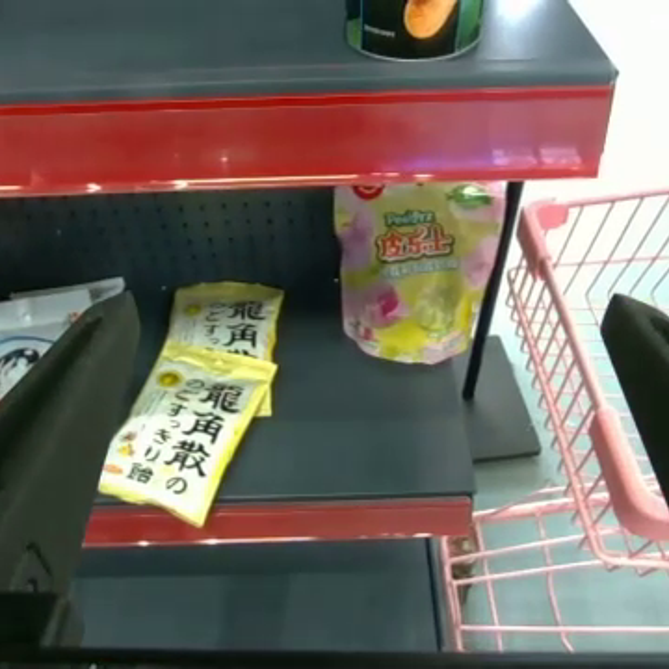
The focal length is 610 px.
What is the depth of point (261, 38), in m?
0.301
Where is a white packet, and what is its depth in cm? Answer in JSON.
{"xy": [15, 327], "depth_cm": 67.3}
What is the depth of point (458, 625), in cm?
86.2
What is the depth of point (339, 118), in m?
0.279
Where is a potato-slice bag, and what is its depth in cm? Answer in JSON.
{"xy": [177, 439], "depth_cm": 60.7}
